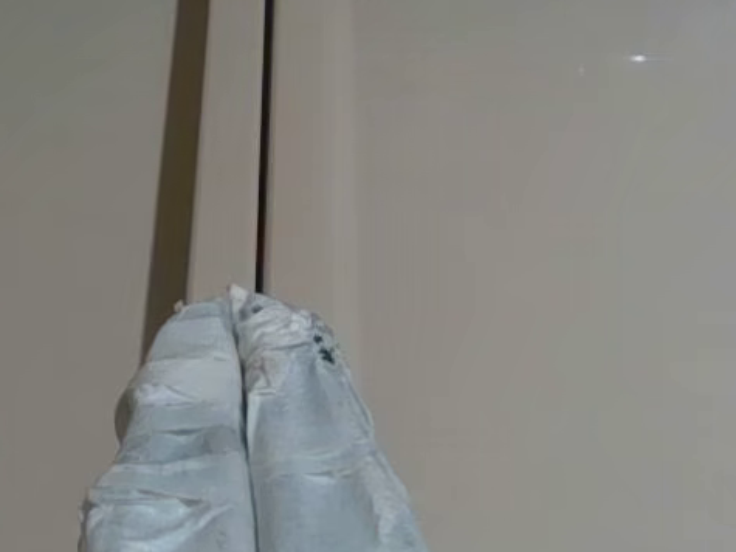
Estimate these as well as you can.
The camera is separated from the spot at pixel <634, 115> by 0.307 meters.
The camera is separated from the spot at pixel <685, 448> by 0.249 meters.
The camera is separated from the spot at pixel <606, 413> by 0.251 meters.
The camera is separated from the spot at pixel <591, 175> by 0.292 meters.
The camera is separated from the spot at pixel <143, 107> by 0.285 meters.
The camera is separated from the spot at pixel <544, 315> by 0.264 meters.
